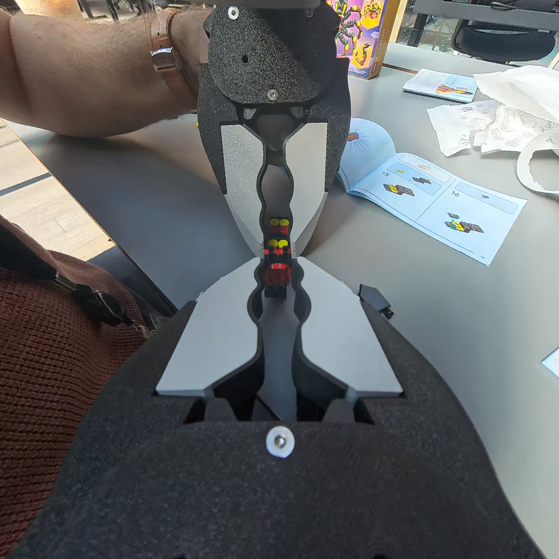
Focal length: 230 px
Depth estimate for the surface at (519,339), please.
Answer: From where the picture was taken, the surface at (519,339) is about 15.1 cm away.
Depth estimate for the surface at (454,407), please.
Answer: From the lens, the surface at (454,407) is about 6.0 cm away.
The surface at (290,270) is how far from the camera?
Answer: Measured from the camera, the surface at (290,270) is 13.7 cm away.
